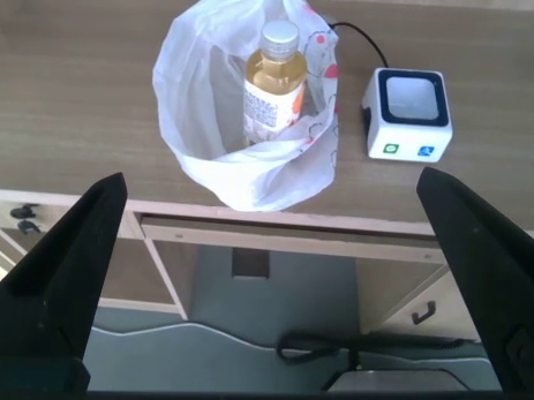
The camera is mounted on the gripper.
**Question:** Using a camera-centered coordinate system with x forward, y left, z up, where is the bottle, in cm?
**Answer:** (39.4, -4.6, 13.9)

